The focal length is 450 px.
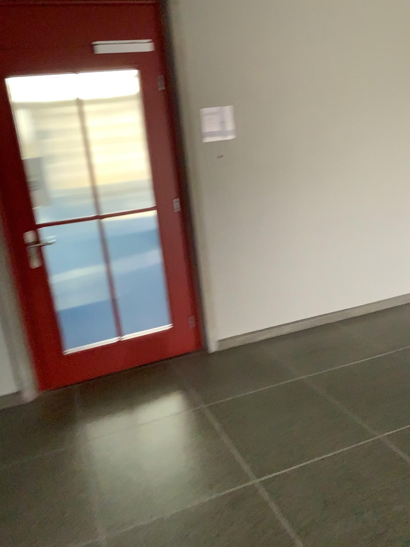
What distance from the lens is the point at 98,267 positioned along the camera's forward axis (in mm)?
3029

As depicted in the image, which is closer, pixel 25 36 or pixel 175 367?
pixel 25 36

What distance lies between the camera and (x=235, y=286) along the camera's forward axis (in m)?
3.36

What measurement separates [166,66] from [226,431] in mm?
2236

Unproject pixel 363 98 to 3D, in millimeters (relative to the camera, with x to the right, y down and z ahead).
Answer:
(1195, -1271, 3414)

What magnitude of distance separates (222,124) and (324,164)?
889mm

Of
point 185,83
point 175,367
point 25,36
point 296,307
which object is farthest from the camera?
point 296,307

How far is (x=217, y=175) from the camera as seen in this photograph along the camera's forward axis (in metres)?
3.14

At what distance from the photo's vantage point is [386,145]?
3.52 meters

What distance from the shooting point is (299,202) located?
11.2ft

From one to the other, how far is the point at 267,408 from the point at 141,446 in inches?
28.8

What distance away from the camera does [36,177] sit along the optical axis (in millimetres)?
2791

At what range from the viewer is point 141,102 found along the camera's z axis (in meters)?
2.91

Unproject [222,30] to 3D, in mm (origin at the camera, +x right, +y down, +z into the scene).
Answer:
(117, -1535, 2936)

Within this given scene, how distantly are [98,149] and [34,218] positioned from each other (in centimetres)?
59

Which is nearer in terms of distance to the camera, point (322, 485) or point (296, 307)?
point (322, 485)

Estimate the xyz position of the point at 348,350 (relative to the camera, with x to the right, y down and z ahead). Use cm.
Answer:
(100, 58, 316)

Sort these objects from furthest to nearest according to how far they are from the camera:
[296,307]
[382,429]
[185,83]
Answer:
1. [296,307]
2. [185,83]
3. [382,429]

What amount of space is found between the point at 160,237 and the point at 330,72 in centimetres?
172

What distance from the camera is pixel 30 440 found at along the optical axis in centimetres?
251

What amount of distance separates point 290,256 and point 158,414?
1.57 meters

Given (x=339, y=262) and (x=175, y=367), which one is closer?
(x=175, y=367)

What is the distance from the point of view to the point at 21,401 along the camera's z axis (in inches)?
116
